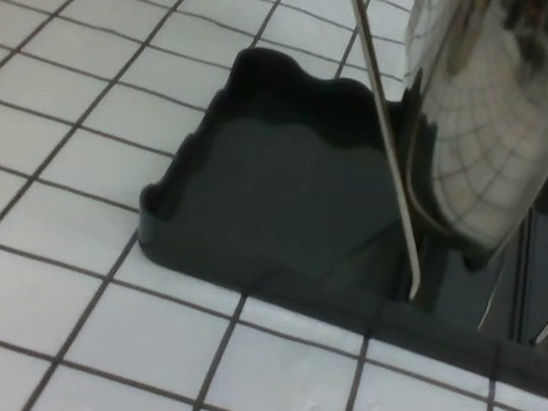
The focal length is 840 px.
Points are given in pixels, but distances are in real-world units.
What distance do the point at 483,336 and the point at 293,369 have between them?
0.233 feet

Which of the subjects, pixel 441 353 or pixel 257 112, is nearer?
pixel 441 353

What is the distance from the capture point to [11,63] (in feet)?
1.362

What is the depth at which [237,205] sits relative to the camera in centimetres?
36.8

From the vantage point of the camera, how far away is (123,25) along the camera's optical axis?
461mm

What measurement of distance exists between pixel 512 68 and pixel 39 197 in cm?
20.4

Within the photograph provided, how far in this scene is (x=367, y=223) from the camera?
0.376 m

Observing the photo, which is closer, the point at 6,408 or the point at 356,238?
the point at 6,408

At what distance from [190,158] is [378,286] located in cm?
10.0

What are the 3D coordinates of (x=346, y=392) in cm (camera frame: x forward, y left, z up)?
(30.2, -2.6, -6.8)

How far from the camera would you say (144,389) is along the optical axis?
0.289m

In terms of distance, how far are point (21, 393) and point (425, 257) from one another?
6.84 inches

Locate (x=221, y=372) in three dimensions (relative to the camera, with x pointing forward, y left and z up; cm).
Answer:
(29.9, 1.9, -5.9)

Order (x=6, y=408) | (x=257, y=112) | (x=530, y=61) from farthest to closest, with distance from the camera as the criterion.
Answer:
(x=257, y=112) > (x=6, y=408) > (x=530, y=61)

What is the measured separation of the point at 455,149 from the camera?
0.252m

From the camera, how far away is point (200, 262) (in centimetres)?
32.3

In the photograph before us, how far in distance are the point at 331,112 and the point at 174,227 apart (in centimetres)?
14.3

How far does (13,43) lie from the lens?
1.404 feet

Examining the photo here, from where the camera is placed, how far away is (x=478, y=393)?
12.32 inches

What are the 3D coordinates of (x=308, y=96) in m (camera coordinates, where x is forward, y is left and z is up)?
(0.429, -0.018, 0.055)

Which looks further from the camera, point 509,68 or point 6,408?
point 6,408

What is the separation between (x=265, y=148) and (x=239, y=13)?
0.126m

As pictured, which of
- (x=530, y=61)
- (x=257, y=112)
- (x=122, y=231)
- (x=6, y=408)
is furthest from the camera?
(x=257, y=112)
